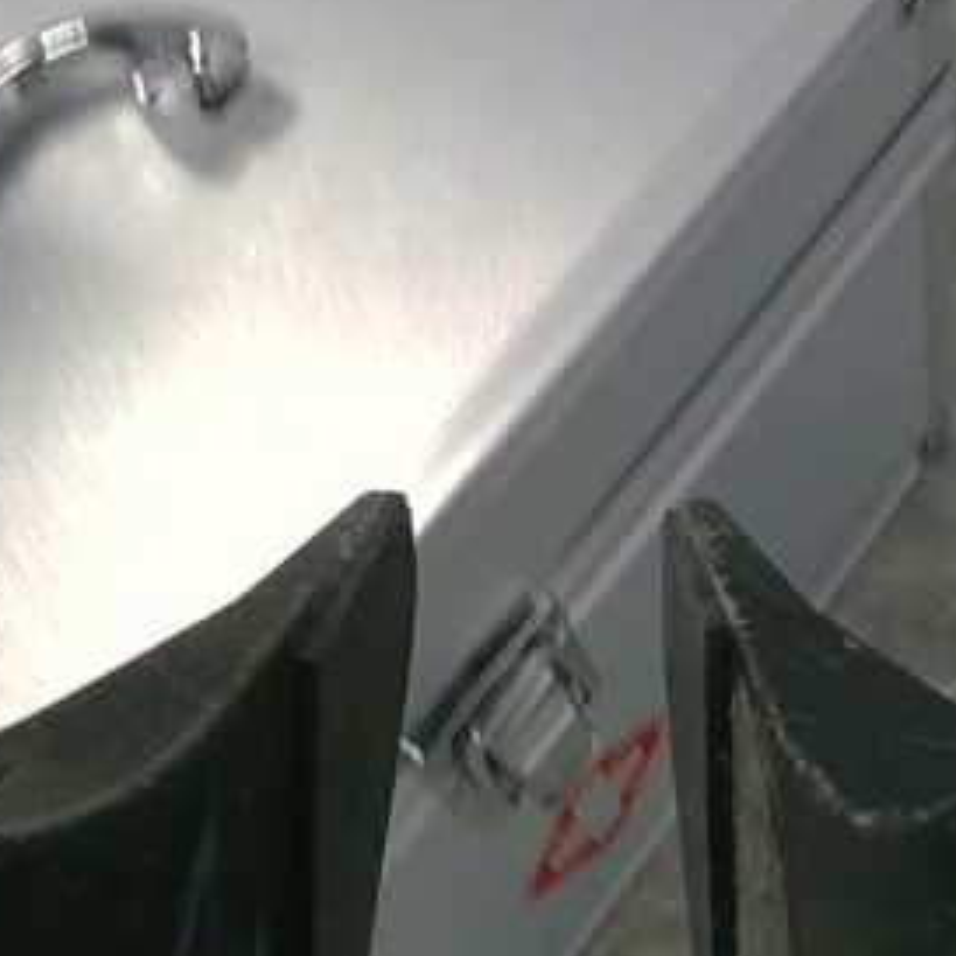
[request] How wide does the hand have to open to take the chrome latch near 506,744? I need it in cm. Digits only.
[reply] 2.8
